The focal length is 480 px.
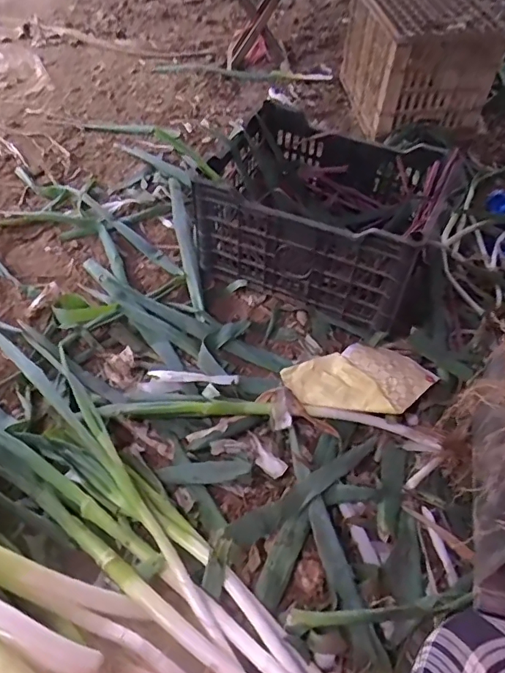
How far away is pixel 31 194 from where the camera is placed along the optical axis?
4.186ft

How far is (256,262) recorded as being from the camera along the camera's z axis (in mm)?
1039

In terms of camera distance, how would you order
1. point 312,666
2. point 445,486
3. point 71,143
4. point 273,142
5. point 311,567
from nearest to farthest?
point 312,666 → point 311,567 → point 445,486 → point 273,142 → point 71,143

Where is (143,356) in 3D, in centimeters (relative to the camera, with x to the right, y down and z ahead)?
(-22.0, 4.1, 97.5)

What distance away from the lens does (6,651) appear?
55.5cm

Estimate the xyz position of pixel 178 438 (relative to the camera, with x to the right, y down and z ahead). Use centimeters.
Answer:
(-13.3, 18.3, 86.6)

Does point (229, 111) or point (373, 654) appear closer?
point (373, 654)

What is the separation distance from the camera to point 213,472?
2.656 ft

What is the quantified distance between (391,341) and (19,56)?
184.8 cm

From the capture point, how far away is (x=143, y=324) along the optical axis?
1011 millimetres

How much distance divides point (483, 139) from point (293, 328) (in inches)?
44.36

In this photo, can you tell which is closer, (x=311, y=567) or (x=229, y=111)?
(x=311, y=567)

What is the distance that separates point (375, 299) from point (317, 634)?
597 millimetres

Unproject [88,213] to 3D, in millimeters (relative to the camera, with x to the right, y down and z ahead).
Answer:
(-407, -307, 1206)

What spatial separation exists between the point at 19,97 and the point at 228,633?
5.812ft

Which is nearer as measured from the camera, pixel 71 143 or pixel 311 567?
pixel 311 567

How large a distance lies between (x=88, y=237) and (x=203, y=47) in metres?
1.229

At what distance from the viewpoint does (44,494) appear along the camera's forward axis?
77.7 cm

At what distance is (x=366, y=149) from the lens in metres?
1.074

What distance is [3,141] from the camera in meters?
1.475

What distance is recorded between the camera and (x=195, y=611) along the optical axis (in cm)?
68.0

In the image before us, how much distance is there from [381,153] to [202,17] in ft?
5.007

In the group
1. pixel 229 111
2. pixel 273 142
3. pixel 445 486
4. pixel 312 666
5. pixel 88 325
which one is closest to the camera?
pixel 312 666
